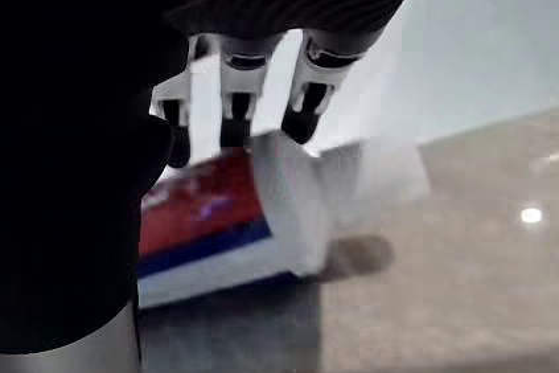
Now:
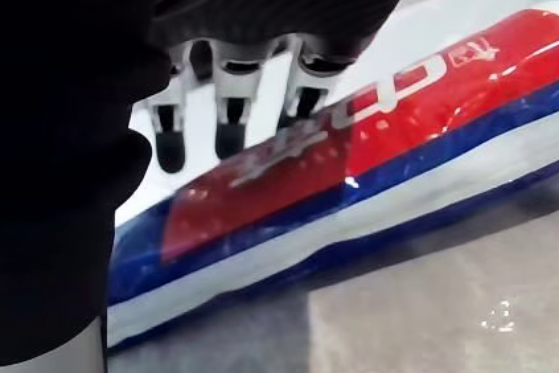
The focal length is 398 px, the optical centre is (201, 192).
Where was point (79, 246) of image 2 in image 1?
on the gripper
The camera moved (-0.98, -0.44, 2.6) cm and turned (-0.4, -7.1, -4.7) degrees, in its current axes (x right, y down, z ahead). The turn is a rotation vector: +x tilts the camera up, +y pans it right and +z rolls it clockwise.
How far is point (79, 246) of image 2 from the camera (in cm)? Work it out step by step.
Same point in image 1: it moves with the camera, so can't triangulate
Depth ≈ 6.6 cm
